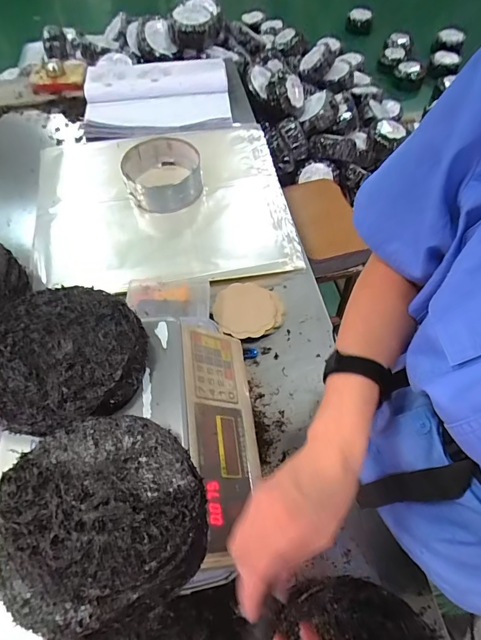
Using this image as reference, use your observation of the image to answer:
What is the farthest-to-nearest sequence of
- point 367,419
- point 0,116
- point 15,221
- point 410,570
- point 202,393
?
point 0,116
point 15,221
point 410,570
point 202,393
point 367,419

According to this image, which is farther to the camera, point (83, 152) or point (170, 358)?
point (83, 152)

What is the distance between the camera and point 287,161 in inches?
73.39

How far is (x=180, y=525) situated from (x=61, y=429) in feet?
0.586

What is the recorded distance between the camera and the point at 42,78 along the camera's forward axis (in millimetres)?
1386

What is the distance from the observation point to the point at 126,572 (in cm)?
33.5

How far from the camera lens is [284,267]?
97.0 cm

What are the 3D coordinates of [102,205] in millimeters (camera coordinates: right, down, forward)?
(-385, -317, 1101)

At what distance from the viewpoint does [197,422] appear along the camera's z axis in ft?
1.678

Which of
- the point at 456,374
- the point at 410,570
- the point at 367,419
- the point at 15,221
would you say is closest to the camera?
the point at 456,374

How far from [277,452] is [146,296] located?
1.418 ft

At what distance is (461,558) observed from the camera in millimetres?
394

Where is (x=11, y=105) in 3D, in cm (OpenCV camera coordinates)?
(-80.0, -74.5, 140.3)

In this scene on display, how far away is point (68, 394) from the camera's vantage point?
0.452 m

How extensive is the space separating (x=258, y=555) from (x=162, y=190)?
949mm

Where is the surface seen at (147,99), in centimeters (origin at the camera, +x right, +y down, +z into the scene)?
(-32.0, -75.5, 138.3)

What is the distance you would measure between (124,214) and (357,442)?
95.9 centimetres

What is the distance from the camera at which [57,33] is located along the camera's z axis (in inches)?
77.99

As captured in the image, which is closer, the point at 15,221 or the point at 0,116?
the point at 15,221

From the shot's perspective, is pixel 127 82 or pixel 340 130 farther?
pixel 340 130

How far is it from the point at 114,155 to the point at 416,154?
1138 millimetres

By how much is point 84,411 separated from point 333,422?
0.284 m

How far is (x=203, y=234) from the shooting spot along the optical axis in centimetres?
101.4
